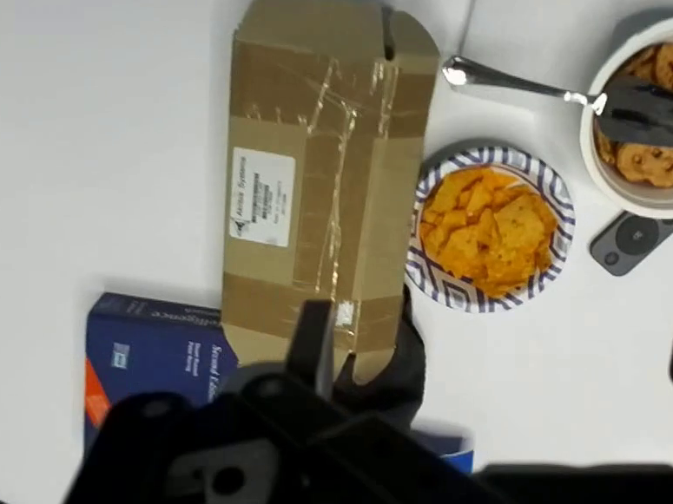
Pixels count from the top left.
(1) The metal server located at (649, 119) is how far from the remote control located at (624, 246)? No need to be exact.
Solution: 15 cm.
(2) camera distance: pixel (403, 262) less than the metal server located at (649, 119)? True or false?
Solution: False.
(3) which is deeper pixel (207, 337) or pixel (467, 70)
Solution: Pixel (207, 337).
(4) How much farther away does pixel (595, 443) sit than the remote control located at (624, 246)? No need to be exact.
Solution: 10 cm.
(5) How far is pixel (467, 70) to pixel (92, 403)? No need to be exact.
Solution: 47 cm.
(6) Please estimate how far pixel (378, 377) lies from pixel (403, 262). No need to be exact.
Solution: 12 cm.
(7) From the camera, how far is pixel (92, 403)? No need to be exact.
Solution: 63 cm.
